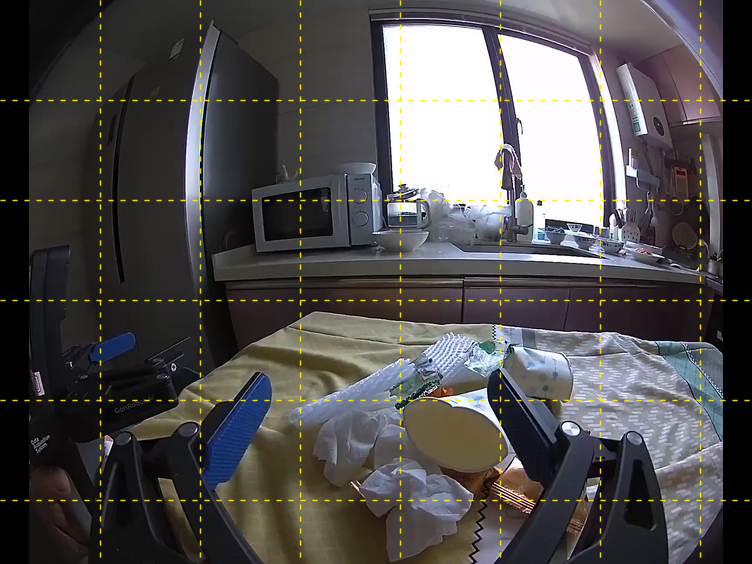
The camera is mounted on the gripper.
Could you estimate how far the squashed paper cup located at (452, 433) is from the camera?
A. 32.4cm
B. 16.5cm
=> B.
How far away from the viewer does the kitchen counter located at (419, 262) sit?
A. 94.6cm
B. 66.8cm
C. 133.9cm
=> B.
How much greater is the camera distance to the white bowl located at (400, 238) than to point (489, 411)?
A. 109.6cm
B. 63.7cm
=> B.
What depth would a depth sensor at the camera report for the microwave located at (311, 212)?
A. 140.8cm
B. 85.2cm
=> B.
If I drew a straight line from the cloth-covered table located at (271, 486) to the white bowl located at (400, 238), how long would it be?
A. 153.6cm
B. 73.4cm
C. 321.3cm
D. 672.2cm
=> B.
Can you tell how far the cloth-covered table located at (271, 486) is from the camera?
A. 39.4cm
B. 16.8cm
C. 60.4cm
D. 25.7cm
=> B.
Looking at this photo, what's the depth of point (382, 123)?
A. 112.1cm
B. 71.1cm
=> A.
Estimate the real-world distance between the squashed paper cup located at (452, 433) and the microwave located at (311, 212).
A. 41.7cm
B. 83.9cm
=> B.
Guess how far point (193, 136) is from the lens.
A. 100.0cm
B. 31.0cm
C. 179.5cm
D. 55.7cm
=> D.
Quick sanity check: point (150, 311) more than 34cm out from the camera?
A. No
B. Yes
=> B.
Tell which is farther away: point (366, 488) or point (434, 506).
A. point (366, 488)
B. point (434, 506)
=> A.
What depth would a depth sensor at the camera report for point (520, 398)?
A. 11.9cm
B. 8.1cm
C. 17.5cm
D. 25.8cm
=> B.
